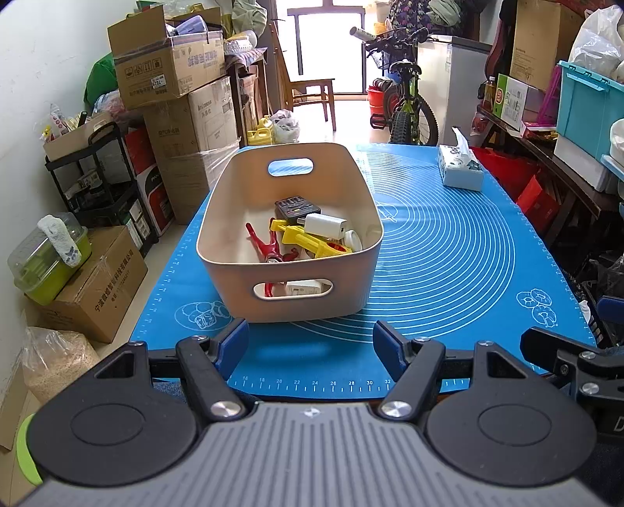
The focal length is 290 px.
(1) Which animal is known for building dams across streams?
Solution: The beaver.
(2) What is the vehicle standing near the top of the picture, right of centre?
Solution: It is a bicycle.
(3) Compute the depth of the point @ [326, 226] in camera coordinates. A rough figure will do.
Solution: Roughly 357 mm.
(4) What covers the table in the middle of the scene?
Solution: A blue mat with white markings.
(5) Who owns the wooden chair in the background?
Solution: The photo does not reveal who owns the wooden chair.
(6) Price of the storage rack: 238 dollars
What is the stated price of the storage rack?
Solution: 238 dollars.
